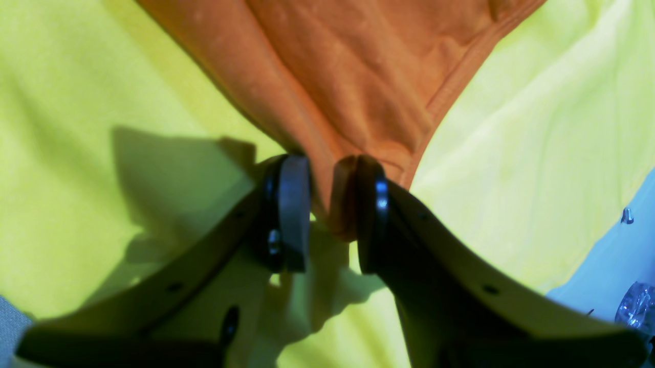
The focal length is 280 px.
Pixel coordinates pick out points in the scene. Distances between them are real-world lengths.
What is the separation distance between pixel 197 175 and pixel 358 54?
85 mm

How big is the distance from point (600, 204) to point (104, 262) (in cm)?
37.9

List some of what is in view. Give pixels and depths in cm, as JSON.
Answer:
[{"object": "T-shirt", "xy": [358, 76], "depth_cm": 12.3}, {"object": "yellow cloth", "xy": [77, 76], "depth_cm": 9.7}]

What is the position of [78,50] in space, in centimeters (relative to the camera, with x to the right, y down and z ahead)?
(-8.6, -4.6, 9.5)

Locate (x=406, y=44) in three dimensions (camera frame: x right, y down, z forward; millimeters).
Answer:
(37, -67, 133)

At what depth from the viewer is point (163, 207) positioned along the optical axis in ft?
0.388

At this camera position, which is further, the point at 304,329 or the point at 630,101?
the point at 630,101

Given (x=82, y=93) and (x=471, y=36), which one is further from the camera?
(x=471, y=36)

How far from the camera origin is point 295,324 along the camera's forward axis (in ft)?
0.510

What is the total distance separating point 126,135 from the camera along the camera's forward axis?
10.7 cm

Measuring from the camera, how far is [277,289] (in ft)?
0.468

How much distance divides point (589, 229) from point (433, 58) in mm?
257

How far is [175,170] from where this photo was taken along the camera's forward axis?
0.380 ft

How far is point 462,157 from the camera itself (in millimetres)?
168

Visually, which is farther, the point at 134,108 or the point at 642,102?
the point at 642,102

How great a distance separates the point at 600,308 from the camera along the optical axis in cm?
33.9

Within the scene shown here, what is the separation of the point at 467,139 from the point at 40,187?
7.93 inches

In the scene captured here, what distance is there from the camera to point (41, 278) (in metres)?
0.108
